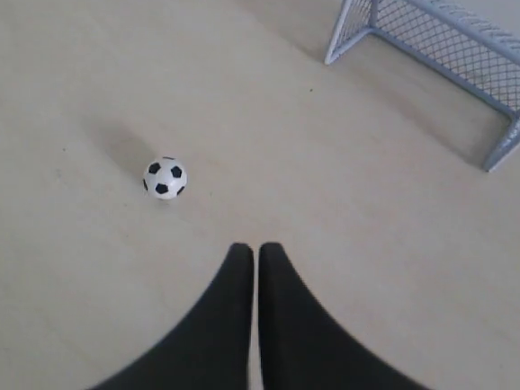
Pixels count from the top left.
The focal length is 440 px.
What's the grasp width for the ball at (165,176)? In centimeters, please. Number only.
3.3

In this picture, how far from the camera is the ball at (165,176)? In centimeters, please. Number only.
35.2

